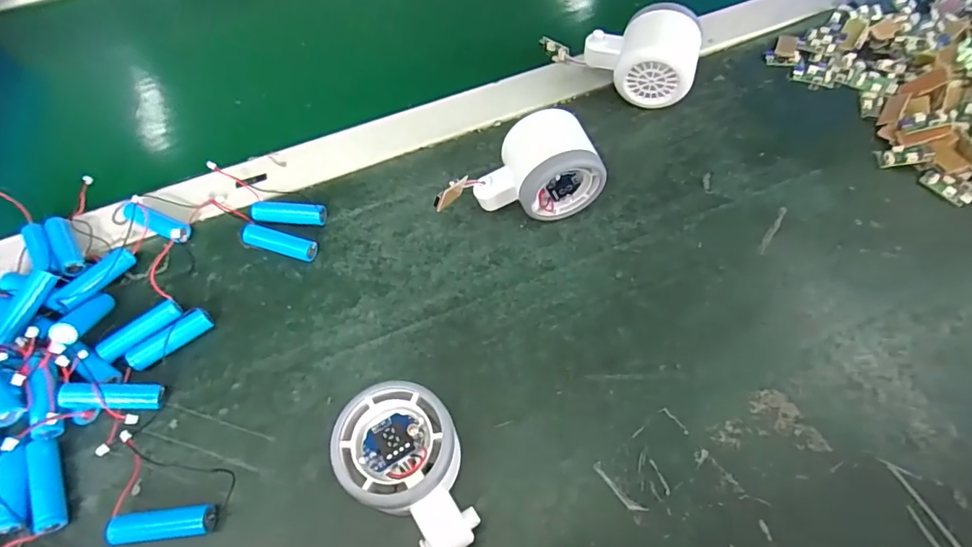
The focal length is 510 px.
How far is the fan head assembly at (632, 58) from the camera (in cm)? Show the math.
Endpoints: (553, 61), (698, 18)
Actual size ~ 11.9 cm
Size in the image = sqrt((698 - 553)**2 + (61 - 18)**2) = 151 px
Depth = focal length * actual size / size in the image = 510 * 11.9 / 151 = 40.2 cm
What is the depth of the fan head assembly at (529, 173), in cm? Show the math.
Endpoints: (438, 212), (554, 108)
Actual size ~ 10.7 cm
Size in the image = sqrt((554 - 438)**2 + (212 - 108)**2) = 156 px
Depth = focal length * actual size / size in the image = 510 * 10.7 / 156 = 35.0 cm
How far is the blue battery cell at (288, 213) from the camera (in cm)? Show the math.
Endpoints: (250, 210), (327, 216)
Actual size ~ 5.5 cm
Size in the image = sqrt((327 - 250)**2 + (216 - 210)**2) = 77 px
Depth = focal length * actual size / size in the image = 510 * 5.5 / 77 = 36.4 cm
